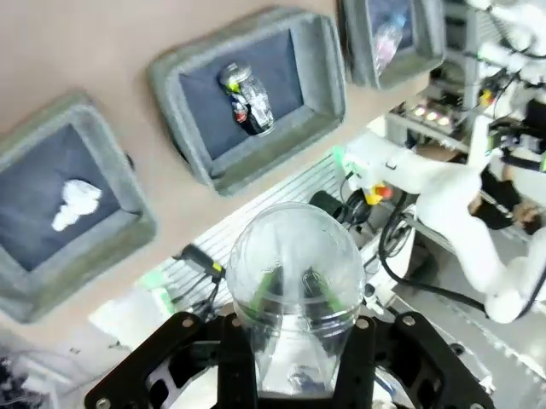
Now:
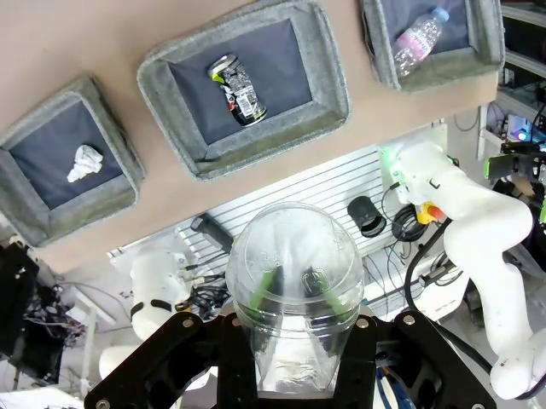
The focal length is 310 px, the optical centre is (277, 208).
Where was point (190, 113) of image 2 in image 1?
[197, 128]
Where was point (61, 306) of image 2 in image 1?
[16, 380]
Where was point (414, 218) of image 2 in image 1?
[362, 201]
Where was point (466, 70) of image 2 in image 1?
[416, 66]
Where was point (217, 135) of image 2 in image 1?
[221, 149]
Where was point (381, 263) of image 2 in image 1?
hidden
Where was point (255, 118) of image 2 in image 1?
[269, 126]
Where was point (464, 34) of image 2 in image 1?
[409, 35]
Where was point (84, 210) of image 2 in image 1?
[78, 262]
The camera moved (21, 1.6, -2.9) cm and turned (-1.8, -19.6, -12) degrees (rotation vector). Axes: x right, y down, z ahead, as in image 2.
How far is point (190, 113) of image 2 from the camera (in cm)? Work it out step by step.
Match in image 1: (197, 128)
Lens distortion: too large to triangulate
Depth ≈ 49.0 cm
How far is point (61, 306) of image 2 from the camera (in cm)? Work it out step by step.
Match in image 1: (16, 380)
Lens distortion: too large to triangulate
Depth ≈ 187.3 cm
